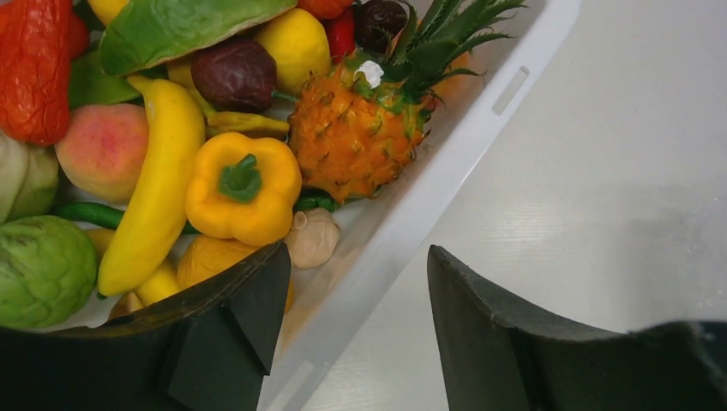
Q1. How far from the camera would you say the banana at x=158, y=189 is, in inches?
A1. 9.3 inches

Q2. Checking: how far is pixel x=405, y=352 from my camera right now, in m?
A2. 0.332 metres

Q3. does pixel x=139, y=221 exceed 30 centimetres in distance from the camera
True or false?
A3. False

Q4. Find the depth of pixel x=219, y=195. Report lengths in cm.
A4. 23.2 centimetres

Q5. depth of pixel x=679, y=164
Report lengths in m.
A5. 0.413 metres

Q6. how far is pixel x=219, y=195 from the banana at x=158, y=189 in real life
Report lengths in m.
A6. 0.042 metres

